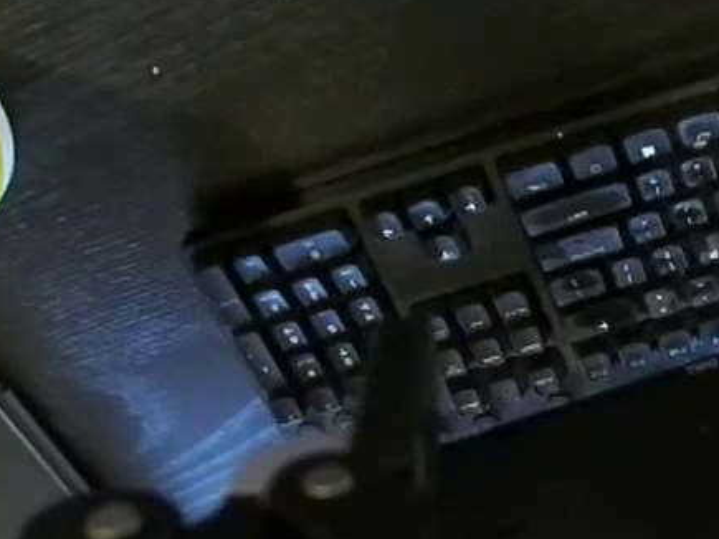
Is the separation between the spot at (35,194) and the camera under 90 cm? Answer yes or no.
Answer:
Yes.
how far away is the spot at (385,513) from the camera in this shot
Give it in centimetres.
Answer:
Approximately 11.3 cm.
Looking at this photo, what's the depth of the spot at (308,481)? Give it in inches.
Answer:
Approximately 4.6 in.
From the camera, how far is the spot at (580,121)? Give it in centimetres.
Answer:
Approximately 46.3 cm.
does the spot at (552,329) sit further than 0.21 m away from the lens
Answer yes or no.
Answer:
Yes.
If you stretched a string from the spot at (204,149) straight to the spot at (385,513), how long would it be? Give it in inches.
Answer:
Approximately 16.0 in.
